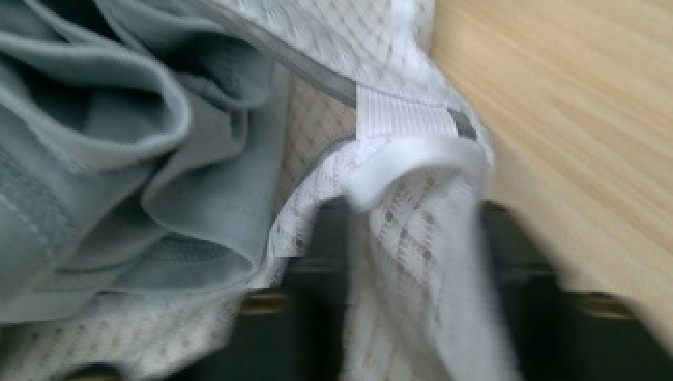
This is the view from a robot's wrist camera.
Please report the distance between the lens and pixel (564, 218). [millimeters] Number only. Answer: 129
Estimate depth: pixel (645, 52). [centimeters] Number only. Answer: 15.2
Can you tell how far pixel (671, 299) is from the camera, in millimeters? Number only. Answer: 113
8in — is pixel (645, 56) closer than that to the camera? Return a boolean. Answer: true
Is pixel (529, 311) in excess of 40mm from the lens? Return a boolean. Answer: true
